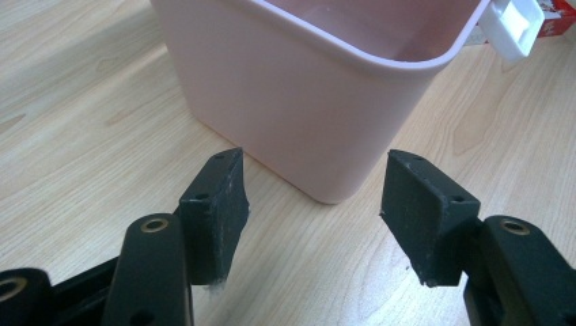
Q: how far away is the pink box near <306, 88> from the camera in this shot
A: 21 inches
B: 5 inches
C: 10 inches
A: B
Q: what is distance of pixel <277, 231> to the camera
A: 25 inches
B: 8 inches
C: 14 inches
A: B
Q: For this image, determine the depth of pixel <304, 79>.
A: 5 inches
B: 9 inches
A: A
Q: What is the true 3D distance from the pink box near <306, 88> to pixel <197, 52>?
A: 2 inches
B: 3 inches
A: B
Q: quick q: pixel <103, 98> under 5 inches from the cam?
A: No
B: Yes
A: A
